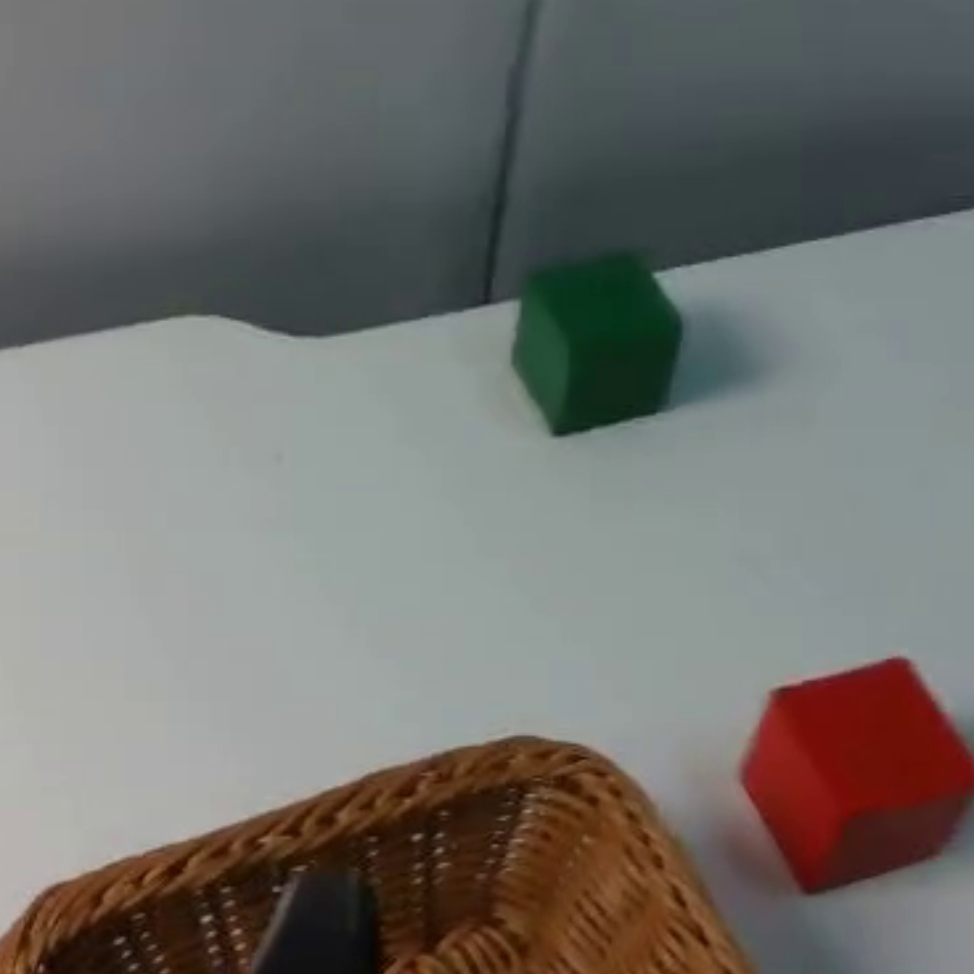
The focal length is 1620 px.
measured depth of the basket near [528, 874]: 19.9 in
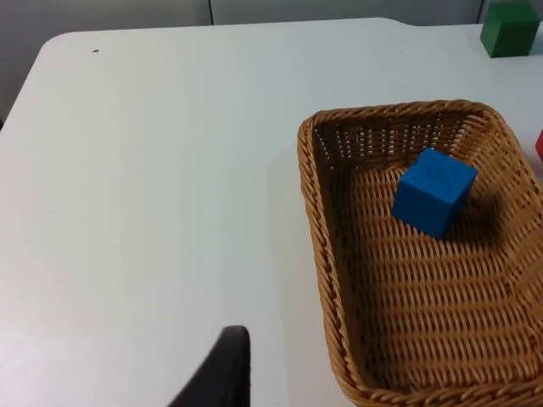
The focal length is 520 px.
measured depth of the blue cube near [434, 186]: 17.6 in
